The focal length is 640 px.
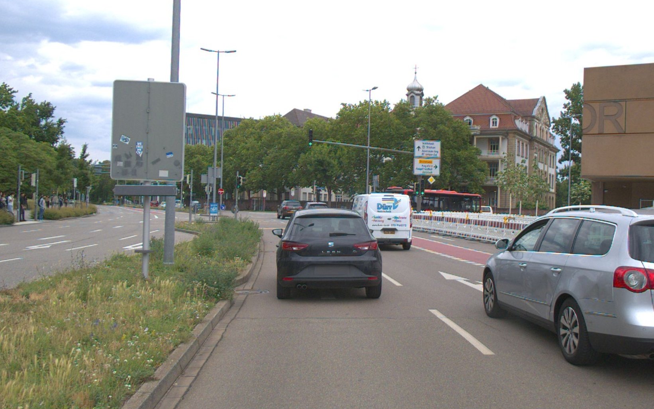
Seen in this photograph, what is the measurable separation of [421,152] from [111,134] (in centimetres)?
3688

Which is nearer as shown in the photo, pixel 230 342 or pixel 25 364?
pixel 25 364

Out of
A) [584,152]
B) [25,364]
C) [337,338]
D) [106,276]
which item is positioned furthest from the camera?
[584,152]

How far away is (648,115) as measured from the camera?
2753 centimetres

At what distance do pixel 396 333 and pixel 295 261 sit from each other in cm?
251

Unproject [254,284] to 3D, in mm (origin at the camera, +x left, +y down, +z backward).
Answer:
(1416, 1478, -12559)

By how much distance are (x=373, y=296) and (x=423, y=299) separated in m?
0.90

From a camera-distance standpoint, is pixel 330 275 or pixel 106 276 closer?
pixel 330 275

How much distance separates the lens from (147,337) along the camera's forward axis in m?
6.16

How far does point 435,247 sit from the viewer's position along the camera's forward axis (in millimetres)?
24592

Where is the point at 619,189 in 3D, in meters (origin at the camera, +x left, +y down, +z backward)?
(-14.41, -0.68, -31.42)

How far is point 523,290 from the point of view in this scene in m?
7.69

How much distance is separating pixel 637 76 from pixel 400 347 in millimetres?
25436

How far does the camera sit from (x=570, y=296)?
6352mm

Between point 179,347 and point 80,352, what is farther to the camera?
point 179,347

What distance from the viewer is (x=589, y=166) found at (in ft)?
94.0

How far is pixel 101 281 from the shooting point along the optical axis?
32.9 ft

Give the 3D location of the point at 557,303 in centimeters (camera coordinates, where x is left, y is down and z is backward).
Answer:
(-238, 97, -659)

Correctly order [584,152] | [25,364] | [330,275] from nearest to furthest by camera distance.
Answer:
[25,364]
[330,275]
[584,152]

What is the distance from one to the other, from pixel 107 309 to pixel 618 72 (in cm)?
2653

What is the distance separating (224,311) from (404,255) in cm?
1241

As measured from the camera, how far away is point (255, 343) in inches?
277

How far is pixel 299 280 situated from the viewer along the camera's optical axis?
9.54 m
